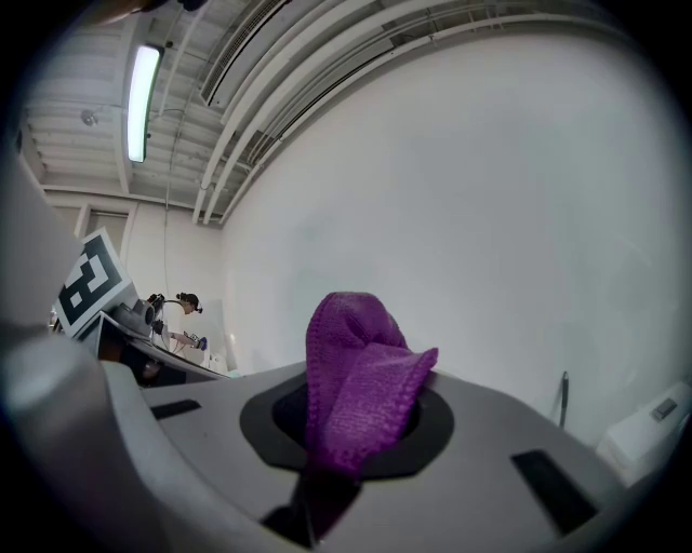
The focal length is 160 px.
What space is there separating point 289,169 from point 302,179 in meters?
0.278

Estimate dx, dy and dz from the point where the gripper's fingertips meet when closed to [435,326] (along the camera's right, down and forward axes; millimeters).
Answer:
(308, 122, 418)

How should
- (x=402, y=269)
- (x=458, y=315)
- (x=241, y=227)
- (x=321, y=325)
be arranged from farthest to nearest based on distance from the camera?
(x=241, y=227)
(x=402, y=269)
(x=458, y=315)
(x=321, y=325)

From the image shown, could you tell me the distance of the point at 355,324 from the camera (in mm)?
98

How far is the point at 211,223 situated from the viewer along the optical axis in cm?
227.3

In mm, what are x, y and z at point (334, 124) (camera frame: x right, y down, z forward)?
(-99, -1041, 878)

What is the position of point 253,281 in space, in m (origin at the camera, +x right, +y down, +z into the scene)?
(-0.890, 0.042, 1.400)

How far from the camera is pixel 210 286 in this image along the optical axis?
210.5 centimetres

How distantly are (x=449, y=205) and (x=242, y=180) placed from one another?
2.424m

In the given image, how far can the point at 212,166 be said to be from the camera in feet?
4.017

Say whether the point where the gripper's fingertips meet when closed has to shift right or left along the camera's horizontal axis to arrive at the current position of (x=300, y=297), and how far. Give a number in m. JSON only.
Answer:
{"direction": "left", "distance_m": 0.292}

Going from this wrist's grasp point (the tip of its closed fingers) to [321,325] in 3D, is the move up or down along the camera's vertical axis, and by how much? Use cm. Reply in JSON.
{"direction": "up", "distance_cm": 2.4}

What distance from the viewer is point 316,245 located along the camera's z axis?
899 mm

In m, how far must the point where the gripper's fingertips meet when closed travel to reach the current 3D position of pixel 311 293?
0.825

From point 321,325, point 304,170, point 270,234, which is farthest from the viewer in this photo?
point 270,234

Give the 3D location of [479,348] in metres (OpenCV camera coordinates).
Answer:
(0.426, 0.234, 0.428)

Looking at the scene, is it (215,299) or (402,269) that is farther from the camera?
(215,299)

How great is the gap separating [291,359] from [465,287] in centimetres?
109.4

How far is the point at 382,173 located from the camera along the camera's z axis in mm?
672

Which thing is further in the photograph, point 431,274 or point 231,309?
point 231,309

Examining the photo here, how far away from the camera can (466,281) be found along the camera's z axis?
472 mm

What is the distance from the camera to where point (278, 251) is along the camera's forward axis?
3.753ft

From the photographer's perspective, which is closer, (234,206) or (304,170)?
(304,170)

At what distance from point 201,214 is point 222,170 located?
113.6 centimetres

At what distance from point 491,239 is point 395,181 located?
0.441 meters

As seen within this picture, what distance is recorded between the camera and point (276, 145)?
3.893 feet

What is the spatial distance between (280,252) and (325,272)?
491 millimetres
